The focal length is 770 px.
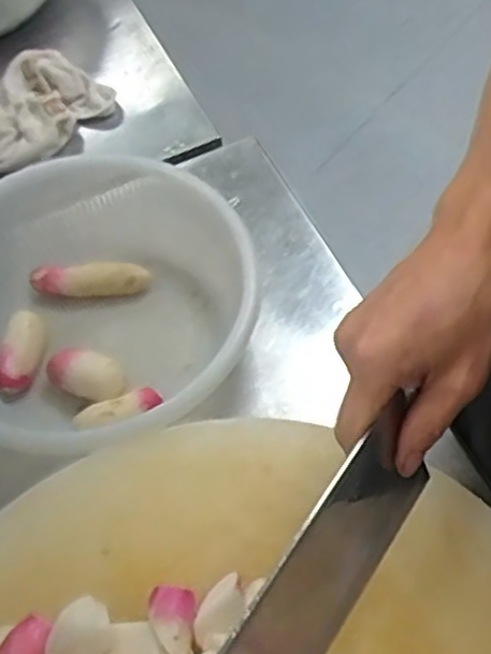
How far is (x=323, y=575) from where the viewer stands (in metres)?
0.398

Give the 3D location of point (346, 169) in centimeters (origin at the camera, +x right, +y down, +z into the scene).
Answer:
(23.1, -35.9, 173.6)

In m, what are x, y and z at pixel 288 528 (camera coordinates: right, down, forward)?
(0.028, 0.126, 0.488)

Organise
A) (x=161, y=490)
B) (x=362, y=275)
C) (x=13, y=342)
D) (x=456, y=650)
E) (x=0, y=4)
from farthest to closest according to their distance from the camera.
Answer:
(x=362, y=275) → (x=0, y=4) → (x=13, y=342) → (x=161, y=490) → (x=456, y=650)

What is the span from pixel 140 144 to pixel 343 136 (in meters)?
1.072

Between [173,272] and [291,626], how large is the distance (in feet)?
1.172

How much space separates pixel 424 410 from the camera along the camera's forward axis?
0.397m

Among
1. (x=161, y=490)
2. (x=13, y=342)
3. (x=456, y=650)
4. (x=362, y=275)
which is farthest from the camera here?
(x=362, y=275)

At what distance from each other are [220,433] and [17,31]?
0.537m

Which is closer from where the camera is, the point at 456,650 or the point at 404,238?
the point at 456,650

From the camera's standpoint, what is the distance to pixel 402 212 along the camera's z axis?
1815 millimetres

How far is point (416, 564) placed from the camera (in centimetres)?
45.4

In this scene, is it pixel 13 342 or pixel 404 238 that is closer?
pixel 13 342

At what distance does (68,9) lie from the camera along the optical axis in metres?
0.888

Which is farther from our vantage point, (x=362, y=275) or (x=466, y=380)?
(x=362, y=275)

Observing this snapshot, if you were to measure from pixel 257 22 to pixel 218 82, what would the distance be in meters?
0.271

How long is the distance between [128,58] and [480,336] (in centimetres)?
57.8

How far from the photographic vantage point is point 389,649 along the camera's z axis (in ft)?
1.431

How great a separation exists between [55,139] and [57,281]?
16.1 centimetres

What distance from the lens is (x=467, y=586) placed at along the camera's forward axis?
451mm

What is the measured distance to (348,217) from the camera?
176.6cm

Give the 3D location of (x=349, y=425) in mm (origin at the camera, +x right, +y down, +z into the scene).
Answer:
(54, 50, 393)

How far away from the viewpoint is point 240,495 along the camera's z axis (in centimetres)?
49.6
